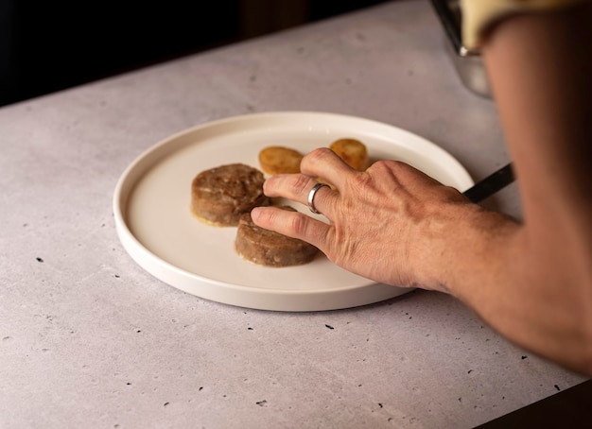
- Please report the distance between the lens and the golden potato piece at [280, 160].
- About 984 mm
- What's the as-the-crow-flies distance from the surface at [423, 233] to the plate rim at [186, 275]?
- About 174 mm
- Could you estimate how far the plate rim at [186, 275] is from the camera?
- About 856 mm
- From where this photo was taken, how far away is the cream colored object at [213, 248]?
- About 905 mm
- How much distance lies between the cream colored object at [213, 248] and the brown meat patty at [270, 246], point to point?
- About 54 mm
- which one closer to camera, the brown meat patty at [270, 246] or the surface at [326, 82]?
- The brown meat patty at [270, 246]
